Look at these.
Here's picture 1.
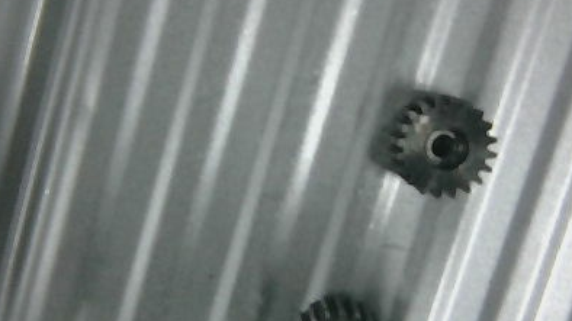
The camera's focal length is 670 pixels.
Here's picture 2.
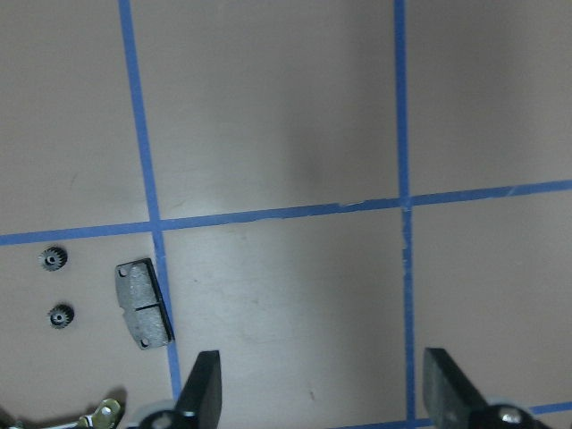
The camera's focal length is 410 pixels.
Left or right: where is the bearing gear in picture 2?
left
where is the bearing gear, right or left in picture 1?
right
